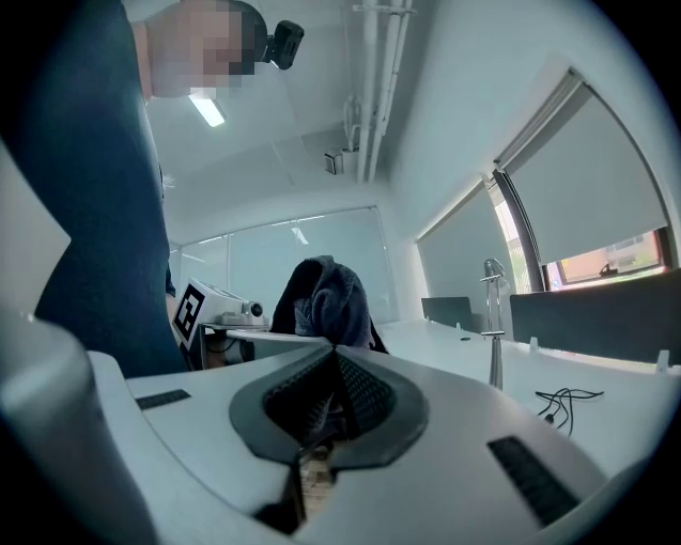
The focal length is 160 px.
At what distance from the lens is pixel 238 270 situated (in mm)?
2358

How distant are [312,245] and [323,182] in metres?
1.11

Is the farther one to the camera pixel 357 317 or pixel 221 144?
pixel 221 144

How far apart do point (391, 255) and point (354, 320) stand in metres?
2.23

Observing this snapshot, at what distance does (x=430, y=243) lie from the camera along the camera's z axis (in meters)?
1.75

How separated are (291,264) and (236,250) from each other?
3.399ft

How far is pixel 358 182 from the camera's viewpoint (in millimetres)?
2399

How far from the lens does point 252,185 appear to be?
8.204 ft

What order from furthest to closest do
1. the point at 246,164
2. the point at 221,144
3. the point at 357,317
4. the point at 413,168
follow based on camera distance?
the point at 246,164 → the point at 221,144 → the point at 413,168 → the point at 357,317

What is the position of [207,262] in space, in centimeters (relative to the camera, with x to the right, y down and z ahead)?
(-237.8, -17.4, 241.7)

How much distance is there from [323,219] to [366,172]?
101.8cm

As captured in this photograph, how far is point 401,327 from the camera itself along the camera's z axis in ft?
5.31

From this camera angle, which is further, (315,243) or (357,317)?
(315,243)

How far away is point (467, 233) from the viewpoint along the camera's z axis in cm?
109.9

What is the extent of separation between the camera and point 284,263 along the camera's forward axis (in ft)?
7.61

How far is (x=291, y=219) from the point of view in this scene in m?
2.39

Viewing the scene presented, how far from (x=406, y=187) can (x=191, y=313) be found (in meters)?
2.28

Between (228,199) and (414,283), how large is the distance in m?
3.51

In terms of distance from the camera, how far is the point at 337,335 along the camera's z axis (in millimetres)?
125

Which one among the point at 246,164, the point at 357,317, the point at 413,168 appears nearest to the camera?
the point at 357,317

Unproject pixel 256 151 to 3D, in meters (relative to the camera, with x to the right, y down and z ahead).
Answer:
(-1.580, -2.267, 2.382)

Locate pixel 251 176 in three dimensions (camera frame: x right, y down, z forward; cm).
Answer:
(-165.2, -177.9, 251.7)
